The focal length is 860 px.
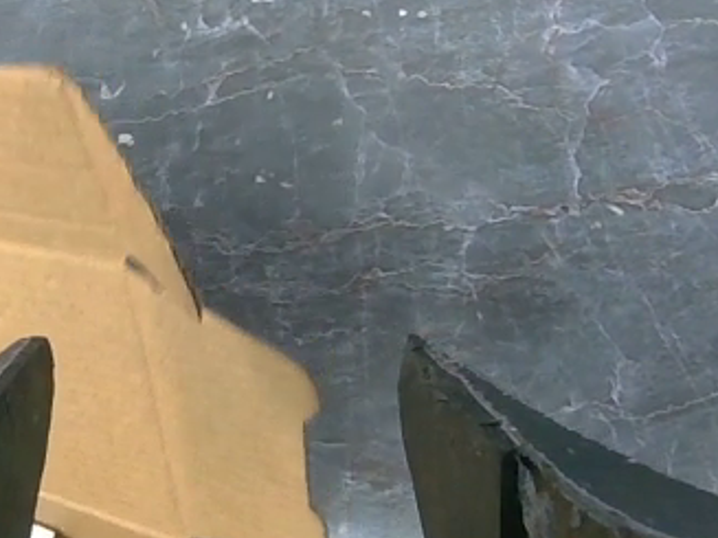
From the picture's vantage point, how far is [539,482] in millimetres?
90

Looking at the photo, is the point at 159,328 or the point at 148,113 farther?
the point at 148,113

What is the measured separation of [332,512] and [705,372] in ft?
0.381

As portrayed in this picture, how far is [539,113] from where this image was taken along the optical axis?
11.20 inches

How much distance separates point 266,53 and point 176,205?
0.067 meters

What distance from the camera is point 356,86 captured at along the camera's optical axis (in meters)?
0.307

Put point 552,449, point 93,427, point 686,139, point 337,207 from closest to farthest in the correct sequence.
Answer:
point 552,449, point 93,427, point 686,139, point 337,207

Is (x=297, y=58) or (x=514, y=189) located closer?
(x=514, y=189)

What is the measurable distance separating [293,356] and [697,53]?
15.7cm

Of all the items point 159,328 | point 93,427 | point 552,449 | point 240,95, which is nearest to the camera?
point 552,449

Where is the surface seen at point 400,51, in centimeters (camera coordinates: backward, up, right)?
(-30.5, 7.6, 1.4)

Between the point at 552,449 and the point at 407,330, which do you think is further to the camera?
the point at 407,330

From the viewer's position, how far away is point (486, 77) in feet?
0.960

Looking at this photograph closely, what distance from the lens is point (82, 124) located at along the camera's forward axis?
150 millimetres

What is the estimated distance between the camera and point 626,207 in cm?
26.9

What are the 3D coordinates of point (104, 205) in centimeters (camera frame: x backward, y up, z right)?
(-16.5, 1.3, -5.0)

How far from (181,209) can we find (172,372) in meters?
0.134

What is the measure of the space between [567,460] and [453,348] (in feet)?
0.586

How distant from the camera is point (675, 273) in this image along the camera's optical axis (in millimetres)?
261

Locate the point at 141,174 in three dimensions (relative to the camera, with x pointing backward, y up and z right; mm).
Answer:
(-326, 37, -85)

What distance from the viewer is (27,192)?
168 millimetres

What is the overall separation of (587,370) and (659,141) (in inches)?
2.84

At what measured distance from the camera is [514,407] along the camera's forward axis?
115 millimetres
